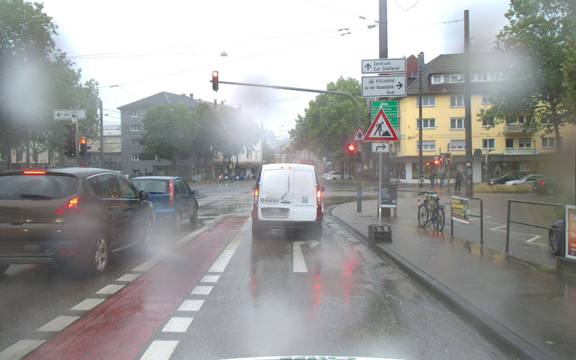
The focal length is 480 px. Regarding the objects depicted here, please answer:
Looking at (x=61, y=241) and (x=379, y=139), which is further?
(x=379, y=139)

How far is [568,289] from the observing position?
6466 millimetres

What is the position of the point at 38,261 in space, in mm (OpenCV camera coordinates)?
(-3459, 1091, 6603)

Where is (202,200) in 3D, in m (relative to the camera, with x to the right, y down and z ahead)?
(-2.42, 0.60, 12.99)

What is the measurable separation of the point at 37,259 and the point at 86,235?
0.71 metres

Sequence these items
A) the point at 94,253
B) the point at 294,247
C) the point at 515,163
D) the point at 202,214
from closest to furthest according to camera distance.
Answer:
1. the point at 94,253
2. the point at 294,247
3. the point at 202,214
4. the point at 515,163

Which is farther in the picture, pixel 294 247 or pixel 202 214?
pixel 202 214

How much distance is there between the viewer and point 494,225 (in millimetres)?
18283

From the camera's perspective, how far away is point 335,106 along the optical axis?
63.3ft

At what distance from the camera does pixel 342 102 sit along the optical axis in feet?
63.1

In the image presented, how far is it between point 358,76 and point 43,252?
14548mm

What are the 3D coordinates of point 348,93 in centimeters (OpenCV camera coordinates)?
(222, -315, 1921)

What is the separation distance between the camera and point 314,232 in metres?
11.5

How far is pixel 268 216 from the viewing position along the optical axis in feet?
37.2

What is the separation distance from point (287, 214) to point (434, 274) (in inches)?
185

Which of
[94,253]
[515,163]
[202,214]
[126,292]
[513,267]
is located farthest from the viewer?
[515,163]

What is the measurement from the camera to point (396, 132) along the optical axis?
11245mm

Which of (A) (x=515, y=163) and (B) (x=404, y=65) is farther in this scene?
(A) (x=515, y=163)

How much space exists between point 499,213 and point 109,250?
65.1 ft

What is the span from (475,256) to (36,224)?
735cm

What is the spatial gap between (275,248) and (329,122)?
9.13 meters

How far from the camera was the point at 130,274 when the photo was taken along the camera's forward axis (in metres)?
7.66

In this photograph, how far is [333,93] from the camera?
19254 mm
